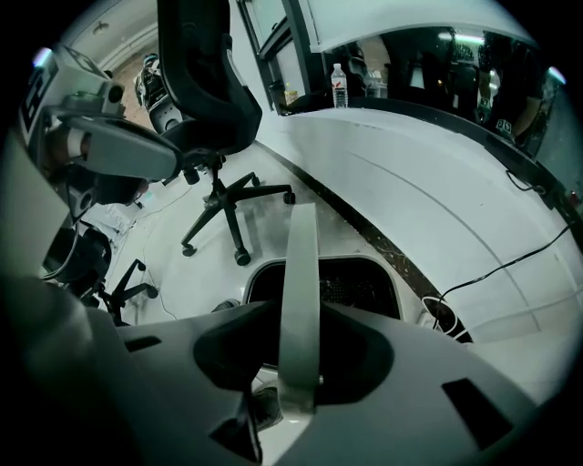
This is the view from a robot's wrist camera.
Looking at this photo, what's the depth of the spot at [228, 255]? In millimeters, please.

Roughly 620 millimeters

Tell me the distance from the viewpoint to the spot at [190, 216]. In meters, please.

Roughly 0.948 meters

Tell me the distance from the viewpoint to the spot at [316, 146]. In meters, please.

Roughly 0.506 meters

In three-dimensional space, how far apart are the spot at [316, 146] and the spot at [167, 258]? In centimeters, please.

Roughly 108.5 centimeters

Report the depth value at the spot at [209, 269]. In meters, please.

Roughly 0.591 meters

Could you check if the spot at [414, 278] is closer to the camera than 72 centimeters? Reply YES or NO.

YES

